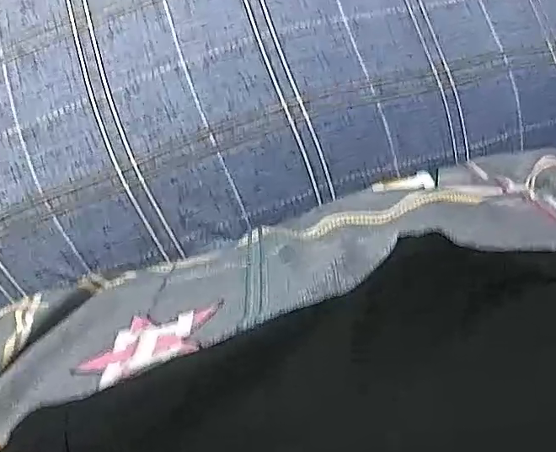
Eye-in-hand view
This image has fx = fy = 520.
the spot at pixel (544, 231) camera range	331 millimeters
the spot at pixel (172, 65) distance from viewpoint	442 millimeters
the spot at pixel (227, 43) z distance from camera	450 millimeters
line length the spot at pixel (425, 77) to the spot at pixel (525, 10)	161 millimeters
distance from camera to the spot at pixel (510, 177)	450 millimeters
